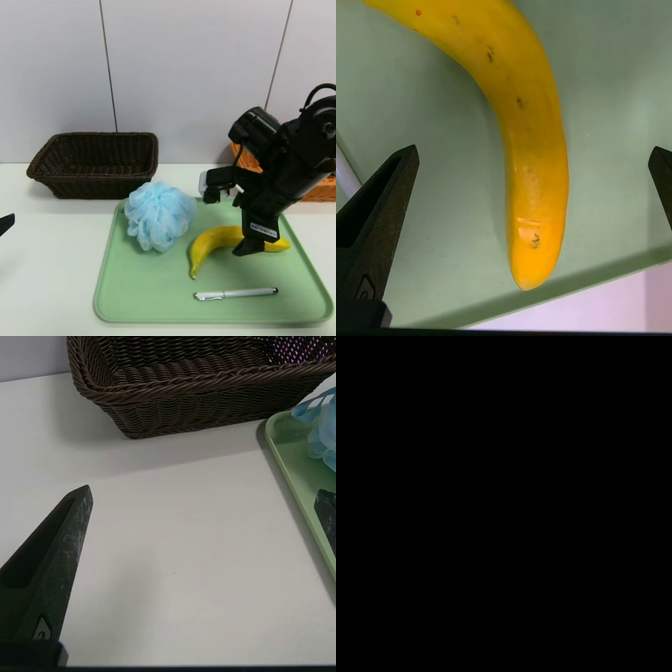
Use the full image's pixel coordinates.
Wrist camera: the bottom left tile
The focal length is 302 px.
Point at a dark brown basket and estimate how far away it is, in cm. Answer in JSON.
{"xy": [208, 382], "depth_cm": 28.3}
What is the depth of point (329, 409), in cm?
29.6
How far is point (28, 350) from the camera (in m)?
0.416
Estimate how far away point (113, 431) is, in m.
0.389
